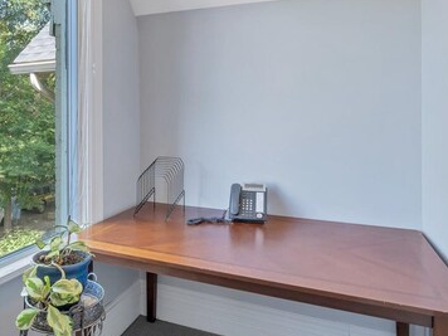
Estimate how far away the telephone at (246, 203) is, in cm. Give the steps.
Edges: (228, 203), (267, 203)
Actual size parallel to the image plane ≈ 20.4 cm
Size in the image = 267 - 228 = 39 px
Focal length ≈ 350 px
Depth = focal length · actual size / size in the image = 350 · 20.4 / 39 = 183.1 cm
